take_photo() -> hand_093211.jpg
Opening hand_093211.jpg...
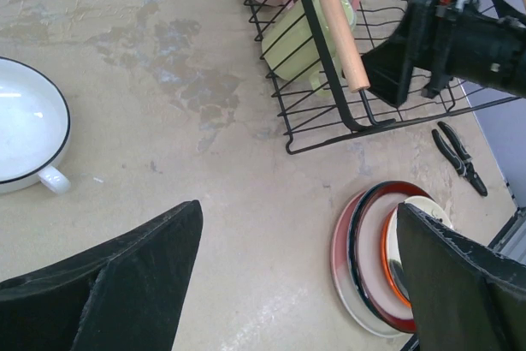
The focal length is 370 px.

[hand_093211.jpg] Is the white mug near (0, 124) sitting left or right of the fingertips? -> left
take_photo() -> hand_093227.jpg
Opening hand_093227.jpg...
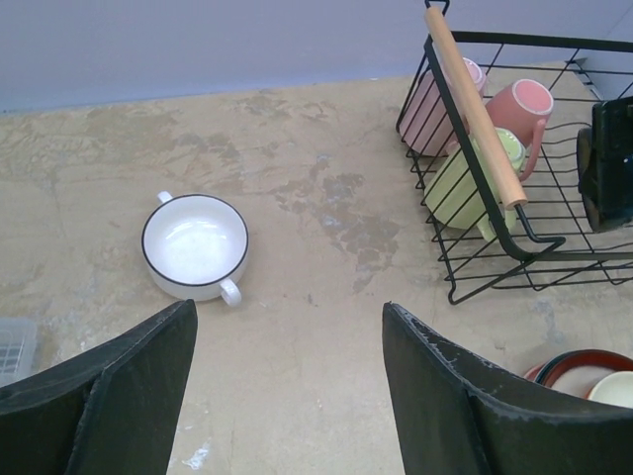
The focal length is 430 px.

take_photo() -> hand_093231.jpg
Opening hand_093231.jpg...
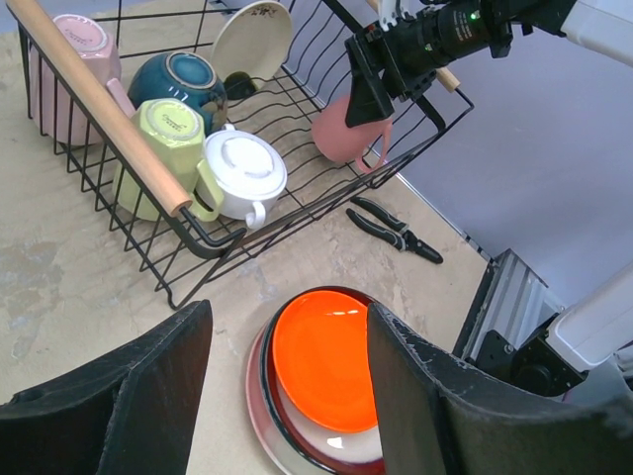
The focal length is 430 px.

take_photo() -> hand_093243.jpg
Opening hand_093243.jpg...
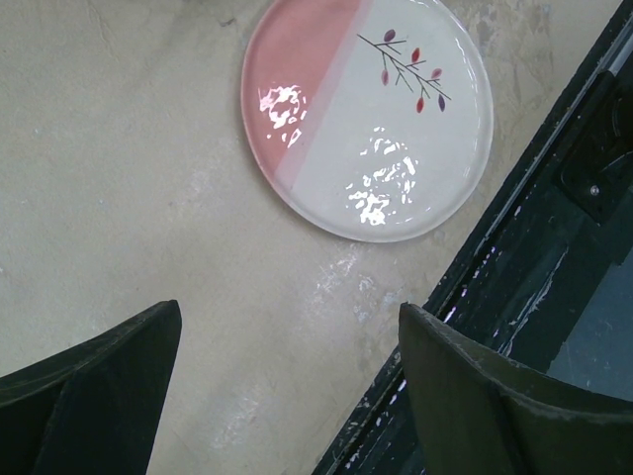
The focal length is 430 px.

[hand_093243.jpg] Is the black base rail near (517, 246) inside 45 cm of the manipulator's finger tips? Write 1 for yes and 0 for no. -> 1
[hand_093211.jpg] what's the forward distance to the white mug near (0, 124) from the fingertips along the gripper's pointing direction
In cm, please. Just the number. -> 14.6
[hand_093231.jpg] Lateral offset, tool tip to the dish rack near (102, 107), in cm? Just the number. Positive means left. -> +13.5
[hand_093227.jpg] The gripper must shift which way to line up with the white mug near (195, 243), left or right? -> left
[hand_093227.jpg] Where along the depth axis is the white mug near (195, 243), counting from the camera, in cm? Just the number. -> 47.2
